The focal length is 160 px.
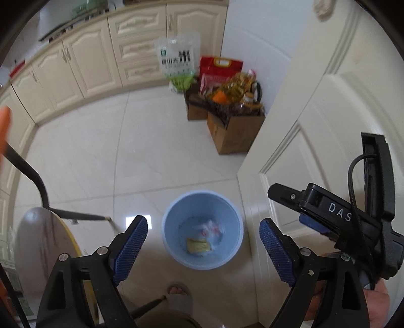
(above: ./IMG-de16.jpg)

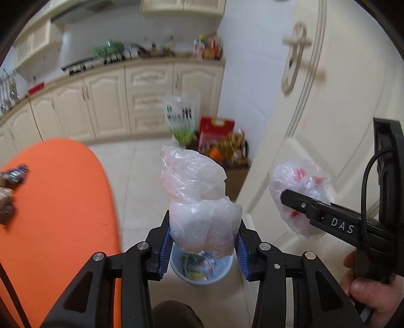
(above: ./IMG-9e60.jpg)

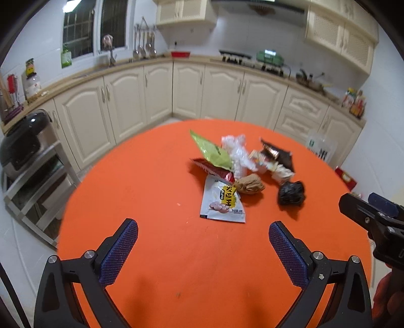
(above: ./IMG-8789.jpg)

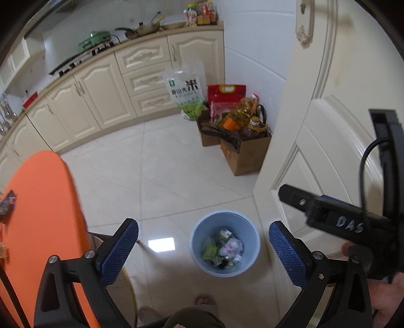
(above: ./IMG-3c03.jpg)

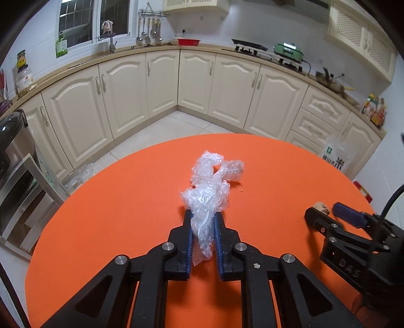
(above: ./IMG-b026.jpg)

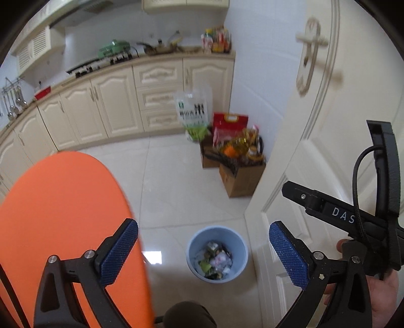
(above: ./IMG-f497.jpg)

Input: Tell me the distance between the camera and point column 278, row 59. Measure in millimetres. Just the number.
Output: 575
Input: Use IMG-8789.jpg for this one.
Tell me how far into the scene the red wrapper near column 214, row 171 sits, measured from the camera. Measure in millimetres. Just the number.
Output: 302
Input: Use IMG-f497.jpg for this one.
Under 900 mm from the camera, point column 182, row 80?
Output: No
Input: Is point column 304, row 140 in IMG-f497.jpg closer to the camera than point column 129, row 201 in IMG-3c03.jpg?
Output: Yes
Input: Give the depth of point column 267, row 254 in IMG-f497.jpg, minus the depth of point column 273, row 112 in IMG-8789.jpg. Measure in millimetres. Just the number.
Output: -758
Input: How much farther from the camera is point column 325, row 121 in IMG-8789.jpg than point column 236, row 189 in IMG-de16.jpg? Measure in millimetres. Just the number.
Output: 303
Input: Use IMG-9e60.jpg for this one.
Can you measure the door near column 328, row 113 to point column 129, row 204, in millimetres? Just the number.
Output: 1155
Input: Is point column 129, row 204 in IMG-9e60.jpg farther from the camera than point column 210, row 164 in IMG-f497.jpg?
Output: No
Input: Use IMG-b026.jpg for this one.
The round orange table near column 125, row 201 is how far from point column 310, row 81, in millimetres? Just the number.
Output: 1217
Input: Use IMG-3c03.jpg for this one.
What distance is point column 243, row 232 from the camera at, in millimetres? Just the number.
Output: 673
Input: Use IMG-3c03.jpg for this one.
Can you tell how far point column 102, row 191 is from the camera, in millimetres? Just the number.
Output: 1043
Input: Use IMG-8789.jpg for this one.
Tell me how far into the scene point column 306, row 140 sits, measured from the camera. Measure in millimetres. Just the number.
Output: 1358
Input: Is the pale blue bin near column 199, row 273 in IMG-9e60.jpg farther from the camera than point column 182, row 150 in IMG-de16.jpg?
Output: No
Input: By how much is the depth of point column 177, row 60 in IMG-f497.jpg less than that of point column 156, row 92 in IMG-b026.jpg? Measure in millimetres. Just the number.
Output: 297
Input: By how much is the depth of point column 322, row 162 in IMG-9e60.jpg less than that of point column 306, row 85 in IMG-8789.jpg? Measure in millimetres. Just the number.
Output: 846
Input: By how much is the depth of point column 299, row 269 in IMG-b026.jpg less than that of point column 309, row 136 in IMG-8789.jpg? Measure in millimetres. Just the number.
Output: 1251
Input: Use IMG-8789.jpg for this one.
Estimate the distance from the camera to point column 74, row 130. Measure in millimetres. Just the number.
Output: 961
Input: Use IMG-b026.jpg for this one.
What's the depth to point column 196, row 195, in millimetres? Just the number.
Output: 131
